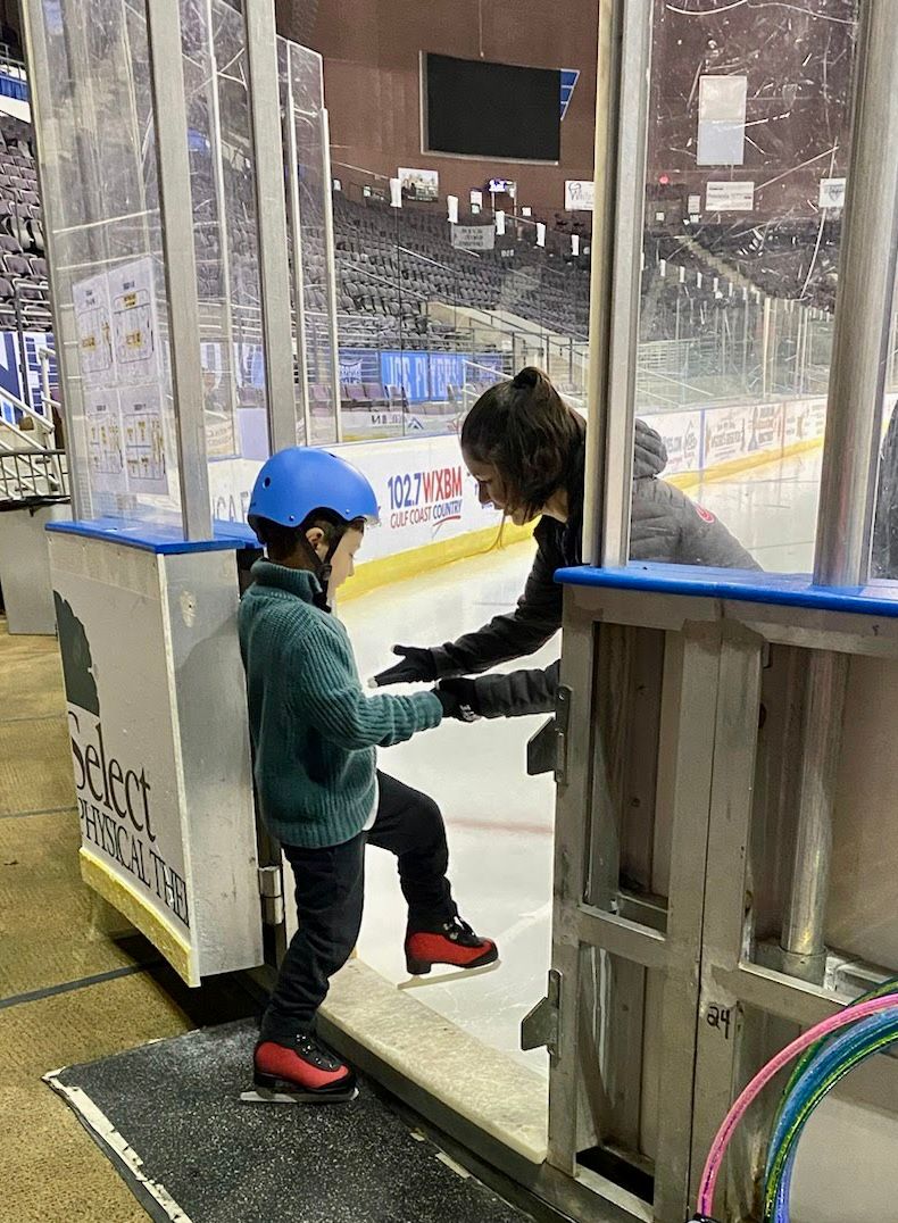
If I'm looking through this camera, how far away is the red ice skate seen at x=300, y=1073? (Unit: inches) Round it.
106 inches
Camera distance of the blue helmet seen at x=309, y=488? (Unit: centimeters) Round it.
252 centimeters
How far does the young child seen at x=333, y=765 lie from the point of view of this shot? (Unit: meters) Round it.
2.63 meters
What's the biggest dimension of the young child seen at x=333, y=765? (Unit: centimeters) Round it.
122 centimeters
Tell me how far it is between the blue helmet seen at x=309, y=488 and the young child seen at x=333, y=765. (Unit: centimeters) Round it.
52 centimeters
